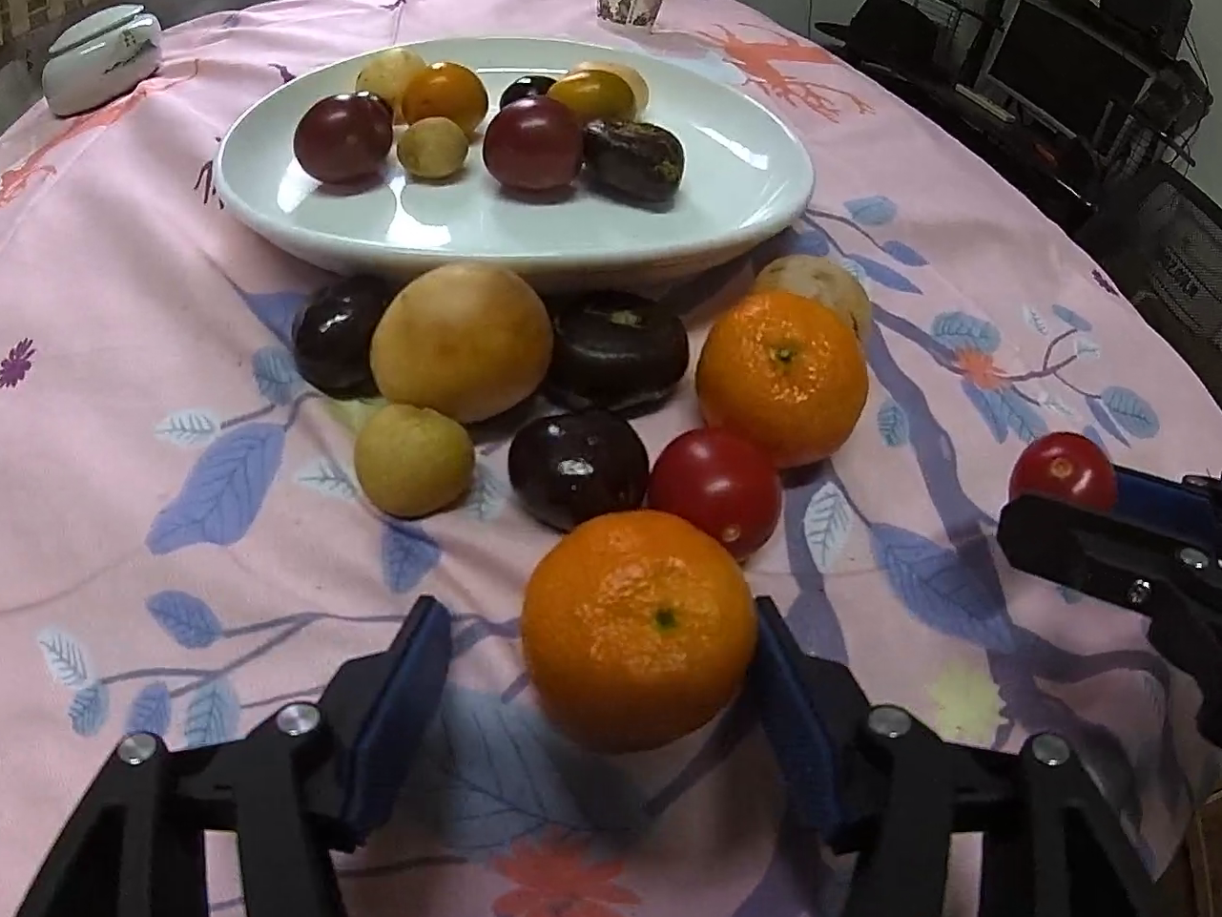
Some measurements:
Q1. I want to know how far the tan round fruit located at <812, 278> is from the camera.
A1. 6.5 in

Q2. I want to know how far the pale yellow round fruit located at <462, 342> is from the camera.
A2. 5.0 in

Q3. I want to know how far the white plate is from the camera.
A3. 9.4 in

Q4. Not the length, the width: how wide is the pale yellow round fruit located at <462, 342>?
A4. 1.6 in

